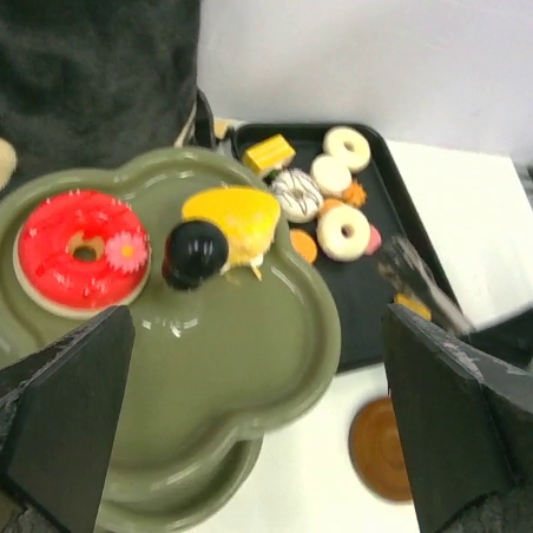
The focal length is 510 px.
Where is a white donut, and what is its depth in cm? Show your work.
Position in the image: (347, 144)
Edge pixels: (328, 132), (368, 161)
Span in pixels = √((368 − 328)² + (161 − 132)²) = 49 px
Actual span ≈ 6.9 cm
Distance = focal length × actual span ÷ span in pixels = 510 × 6.9 ÷ 49 = 71.8 cm
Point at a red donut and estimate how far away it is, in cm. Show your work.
Position in the image: (83, 244)
Edge pixels: (14, 254), (149, 254)
Span in pixels = 149 − 14 = 135 px
Actual span ≈ 6.5 cm
Distance = focal length × actual span ÷ span in pixels = 510 × 6.5 ÷ 135 = 24.6 cm
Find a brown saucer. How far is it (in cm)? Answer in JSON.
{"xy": [374, 438], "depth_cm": 54.4}
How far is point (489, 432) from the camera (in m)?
0.079
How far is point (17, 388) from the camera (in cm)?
8.6
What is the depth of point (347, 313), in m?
0.615
